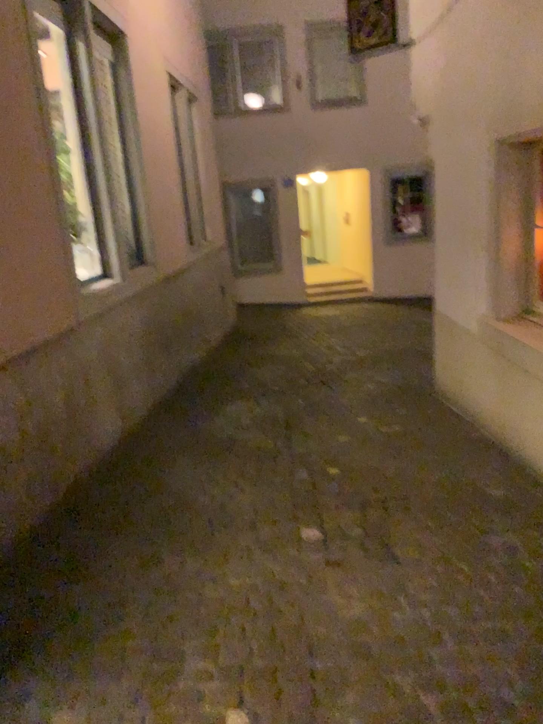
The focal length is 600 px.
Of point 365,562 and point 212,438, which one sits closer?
point 365,562

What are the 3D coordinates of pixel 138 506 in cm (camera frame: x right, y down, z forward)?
(-72, 83, 329)

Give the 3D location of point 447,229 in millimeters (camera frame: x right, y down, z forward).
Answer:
(1322, -936, 4523)

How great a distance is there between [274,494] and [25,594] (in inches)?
53.9

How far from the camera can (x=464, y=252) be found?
4086 mm

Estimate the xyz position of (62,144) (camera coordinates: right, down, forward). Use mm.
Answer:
(-1345, -1356, 3904)

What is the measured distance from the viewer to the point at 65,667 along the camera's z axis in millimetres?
1974

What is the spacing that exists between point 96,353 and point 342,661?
8.85ft

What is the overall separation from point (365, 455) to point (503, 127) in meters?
2.08

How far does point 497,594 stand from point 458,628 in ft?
0.87

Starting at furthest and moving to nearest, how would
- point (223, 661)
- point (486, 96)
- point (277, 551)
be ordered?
1. point (486, 96)
2. point (277, 551)
3. point (223, 661)

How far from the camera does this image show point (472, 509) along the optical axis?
2920 millimetres

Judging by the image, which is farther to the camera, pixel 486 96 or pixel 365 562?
pixel 486 96

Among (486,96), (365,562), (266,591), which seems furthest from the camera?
(486,96)

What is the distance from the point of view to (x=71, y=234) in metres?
3.97

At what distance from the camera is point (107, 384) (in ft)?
13.7

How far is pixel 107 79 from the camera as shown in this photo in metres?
4.82

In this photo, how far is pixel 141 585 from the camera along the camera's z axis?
8.11 feet

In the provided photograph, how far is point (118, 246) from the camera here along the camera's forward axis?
16.1ft

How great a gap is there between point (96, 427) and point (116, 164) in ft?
7.41

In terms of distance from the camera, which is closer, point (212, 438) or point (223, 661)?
point (223, 661)

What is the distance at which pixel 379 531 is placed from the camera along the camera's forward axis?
279 centimetres

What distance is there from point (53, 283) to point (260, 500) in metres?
1.70
